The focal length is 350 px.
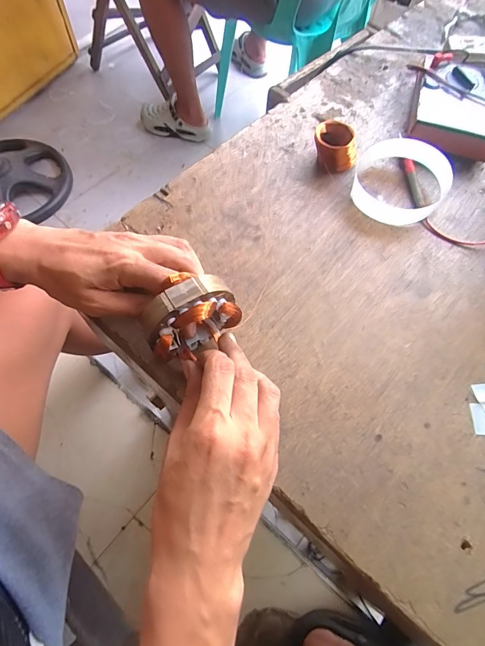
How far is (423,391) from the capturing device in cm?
29.3

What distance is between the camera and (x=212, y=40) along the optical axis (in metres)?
1.695

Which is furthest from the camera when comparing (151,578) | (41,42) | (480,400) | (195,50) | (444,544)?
(195,50)

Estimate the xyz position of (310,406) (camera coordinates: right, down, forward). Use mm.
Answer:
(56, 68, 284)

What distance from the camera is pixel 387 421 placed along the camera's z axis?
0.923ft

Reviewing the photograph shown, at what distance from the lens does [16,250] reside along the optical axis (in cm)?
27.3

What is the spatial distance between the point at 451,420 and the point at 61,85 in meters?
1.957

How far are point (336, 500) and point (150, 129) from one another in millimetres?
1513

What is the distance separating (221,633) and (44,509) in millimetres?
292

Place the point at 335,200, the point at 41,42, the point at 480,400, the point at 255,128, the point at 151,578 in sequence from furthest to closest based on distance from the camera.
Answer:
1. the point at 41,42
2. the point at 255,128
3. the point at 335,200
4. the point at 480,400
5. the point at 151,578

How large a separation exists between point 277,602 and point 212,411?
604mm

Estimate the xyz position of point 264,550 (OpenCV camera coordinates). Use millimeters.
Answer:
(41, 429, 654)

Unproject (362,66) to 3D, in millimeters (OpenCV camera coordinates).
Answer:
(170, -363, 490)

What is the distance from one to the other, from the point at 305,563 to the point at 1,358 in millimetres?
624

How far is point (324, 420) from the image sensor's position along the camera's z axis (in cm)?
28.0

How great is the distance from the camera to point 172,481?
0.212m

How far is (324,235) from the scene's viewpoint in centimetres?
35.9

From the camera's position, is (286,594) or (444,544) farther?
(286,594)

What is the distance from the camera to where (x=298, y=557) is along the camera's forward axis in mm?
658

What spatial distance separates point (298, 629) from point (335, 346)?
581mm

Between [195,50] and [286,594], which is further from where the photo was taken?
[195,50]

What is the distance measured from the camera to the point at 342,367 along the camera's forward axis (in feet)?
0.984
